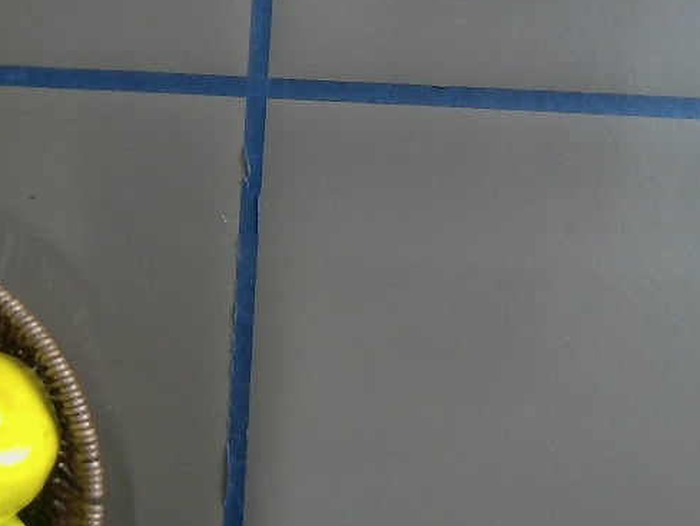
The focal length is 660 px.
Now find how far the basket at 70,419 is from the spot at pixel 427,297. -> Approximately 169 mm.
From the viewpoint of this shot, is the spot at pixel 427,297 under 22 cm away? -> No.
